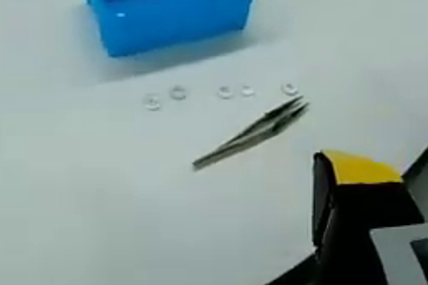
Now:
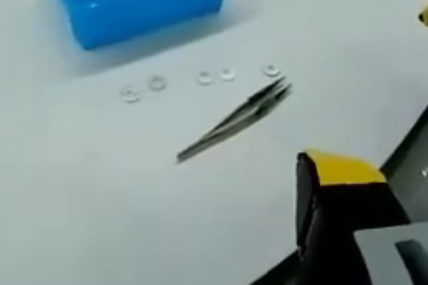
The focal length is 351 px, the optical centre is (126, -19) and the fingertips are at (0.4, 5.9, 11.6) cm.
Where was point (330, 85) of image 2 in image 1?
[350, 107]
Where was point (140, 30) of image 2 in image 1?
[165, 42]
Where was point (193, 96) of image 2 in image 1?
[212, 109]
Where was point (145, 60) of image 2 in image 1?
[168, 71]
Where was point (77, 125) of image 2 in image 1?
[98, 128]
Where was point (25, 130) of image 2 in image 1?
[46, 130]
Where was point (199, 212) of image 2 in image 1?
[212, 219]
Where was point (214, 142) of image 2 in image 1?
[231, 152]
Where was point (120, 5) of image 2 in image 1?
[147, 17]
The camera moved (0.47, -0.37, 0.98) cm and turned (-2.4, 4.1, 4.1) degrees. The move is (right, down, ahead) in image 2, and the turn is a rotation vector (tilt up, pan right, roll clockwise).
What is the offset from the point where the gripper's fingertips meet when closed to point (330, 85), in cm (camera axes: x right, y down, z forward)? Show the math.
In image 1: (350, 107)
Lens distortion: too large to triangulate
Estimated depth ≈ 26.9 cm
Right of the camera ≈ 18.4 cm
Down from the camera ≈ 9.4 cm
From the fingertips = (right, down, depth) − fingertips = (18.4, 9.4, 26.9) − (0.4, 5.9, 11.6) = (18.0, 3.5, 15.3) cm
Between the fingers? no
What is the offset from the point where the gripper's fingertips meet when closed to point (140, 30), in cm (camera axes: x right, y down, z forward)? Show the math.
In image 1: (165, 42)
Lens distortion: small
Without the rotation = (165, 42) rotated by (2.4, -4.1, -4.1) degrees = (143, 25)
Disparity in y = 25 − 30 = -5 px, too small to triangulate
Estimated depth ≈ 33.0 cm
Right of the camera = (x − centre x) × depth / focal length = (140 − 126) × 33.0 / 351 = 1.3 cm
Down from the camera = (y − centre y) × depth / focal length = (30 − (-19)) × 33.0 / 351 = 4.6 cm
From the fingertips = (right, down, depth) − fingertips = (1.3, 4.6, 33.0) − (0.4, 5.9, 11.6) = (0.9, -1.3, 21.4) cm
Between the fingers? no
